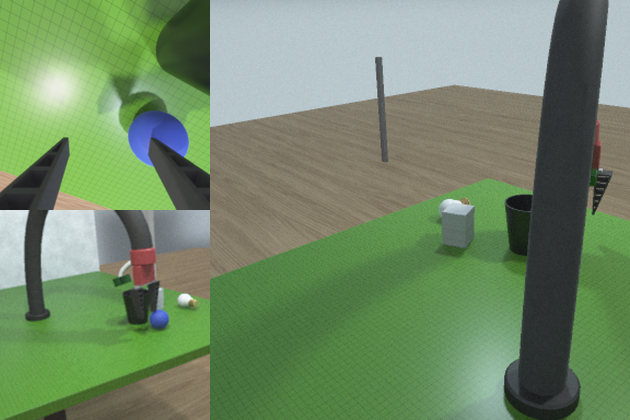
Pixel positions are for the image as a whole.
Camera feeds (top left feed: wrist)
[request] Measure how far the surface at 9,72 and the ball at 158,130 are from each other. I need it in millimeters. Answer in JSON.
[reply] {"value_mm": 166}
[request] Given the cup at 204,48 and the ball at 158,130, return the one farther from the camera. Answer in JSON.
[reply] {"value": "ball"}
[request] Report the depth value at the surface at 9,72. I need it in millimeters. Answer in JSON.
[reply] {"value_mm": 134}
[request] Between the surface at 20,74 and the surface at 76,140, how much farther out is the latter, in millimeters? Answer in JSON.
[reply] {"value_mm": 31}
